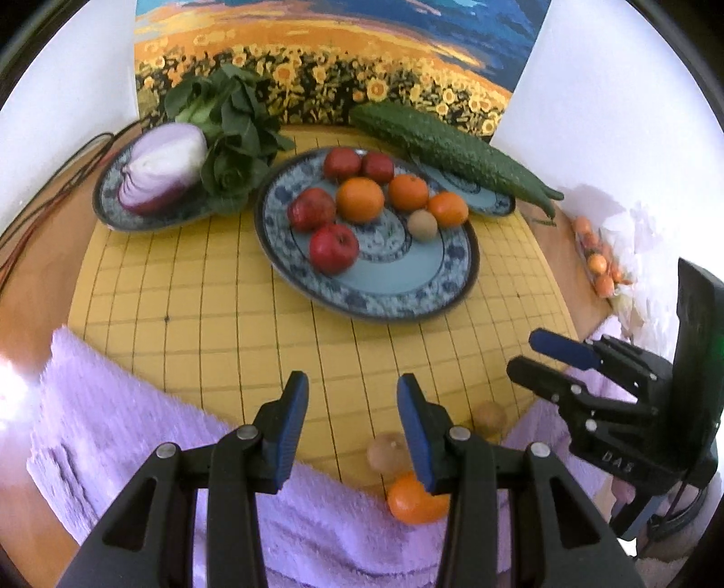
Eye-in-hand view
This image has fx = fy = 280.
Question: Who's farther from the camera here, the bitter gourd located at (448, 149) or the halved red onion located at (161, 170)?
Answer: The bitter gourd.

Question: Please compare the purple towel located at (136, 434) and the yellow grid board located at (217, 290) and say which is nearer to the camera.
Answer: The purple towel.

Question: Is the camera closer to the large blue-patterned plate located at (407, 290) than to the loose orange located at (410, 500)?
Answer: No.

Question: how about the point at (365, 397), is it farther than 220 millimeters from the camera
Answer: No.

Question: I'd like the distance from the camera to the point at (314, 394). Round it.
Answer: 15 centimeters.

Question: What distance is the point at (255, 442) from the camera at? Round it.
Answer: 7 centimeters.

